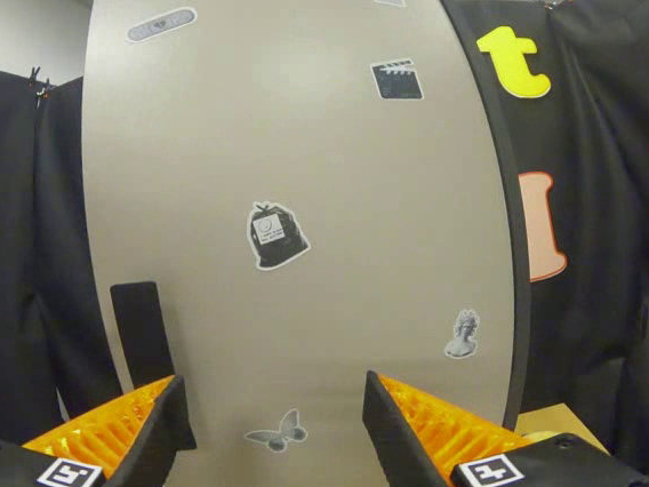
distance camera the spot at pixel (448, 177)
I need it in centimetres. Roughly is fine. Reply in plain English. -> Measured from the camera, the spot at pixel (448, 177) is 30 cm away.
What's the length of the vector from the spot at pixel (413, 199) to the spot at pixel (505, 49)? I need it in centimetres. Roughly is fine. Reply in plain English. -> The distance of the spot at pixel (413, 199) from the spot at pixel (505, 49) is about 93 cm.
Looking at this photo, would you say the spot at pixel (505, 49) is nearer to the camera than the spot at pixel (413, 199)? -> no
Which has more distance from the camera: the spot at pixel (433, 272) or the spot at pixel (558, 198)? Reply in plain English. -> Depth comparison of the spot at pixel (558, 198) and the spot at pixel (433, 272): the farther is the spot at pixel (558, 198).
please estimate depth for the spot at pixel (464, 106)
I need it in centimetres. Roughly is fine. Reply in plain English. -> Measured from the camera, the spot at pixel (464, 106) is 31 cm away.
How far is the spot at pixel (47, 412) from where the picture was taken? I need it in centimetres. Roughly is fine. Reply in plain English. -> Relative to the camera, the spot at pixel (47, 412) sits at a depth of 62 cm.
